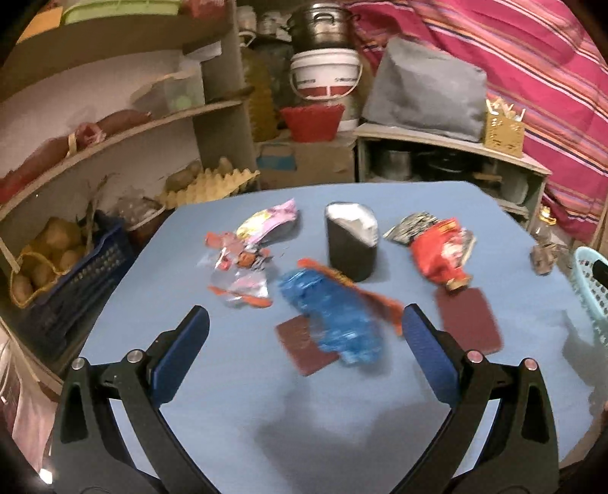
[request] After rotating the image a quarter turn to the left, would the red wrapper located at (441, 254) sit above or below the pink-yellow wrapper located at (266, 220)?
1) above
2) below
[reply] 1) above
[request] If the photo is cropped starting at the upper edge, would the crumpled blue plastic wrapper located at (334, 319) be removed before the pink-yellow wrapper located at (266, 220)?
1) yes
2) no
[reply] 2) no
[request] Trimming the image upward from its lower edge, which of the crumpled blue plastic wrapper located at (334, 319) or the black cup is the last to be trimmed off?
1) the crumpled blue plastic wrapper
2) the black cup
[reply] 2) the black cup
[request] If you scanned the image starting at its right edge, which would you reach last, the red wrapper located at (441, 254) or the pink-yellow wrapper located at (266, 220)?
1) the pink-yellow wrapper
2) the red wrapper
[reply] 1) the pink-yellow wrapper
[request] If the camera fired its flash, would the crumpled blue plastic wrapper located at (334, 319) catch more of that light than the black cup?
1) yes
2) no
[reply] 1) yes
[request] In a depth map coloured red for near and blue for far, would the black cup be redder than the crumpled blue plastic wrapper located at (334, 319)?
1) yes
2) no
[reply] 2) no
